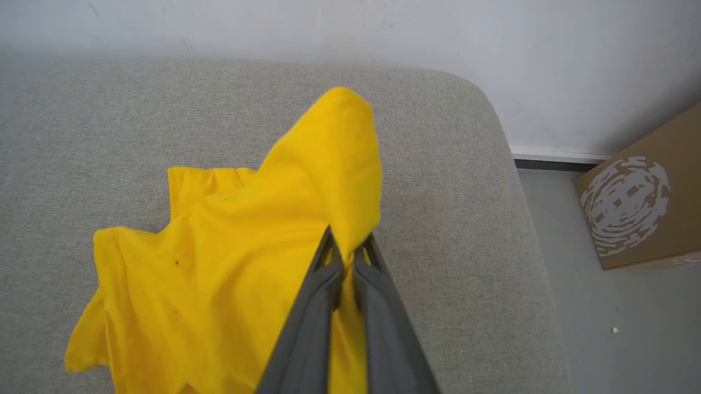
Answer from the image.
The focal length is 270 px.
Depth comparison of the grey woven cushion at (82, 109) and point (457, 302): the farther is the grey woven cushion at (82, 109).
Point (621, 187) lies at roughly 0.566 m from the camera.
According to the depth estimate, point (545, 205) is 0.664 m from the camera.
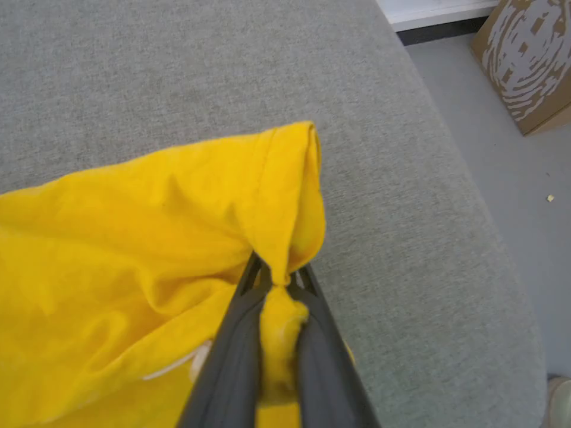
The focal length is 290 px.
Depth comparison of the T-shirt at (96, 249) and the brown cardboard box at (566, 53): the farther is the brown cardboard box.
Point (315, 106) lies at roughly 0.167 m from the camera.
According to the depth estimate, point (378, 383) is 0.133 m from the camera.
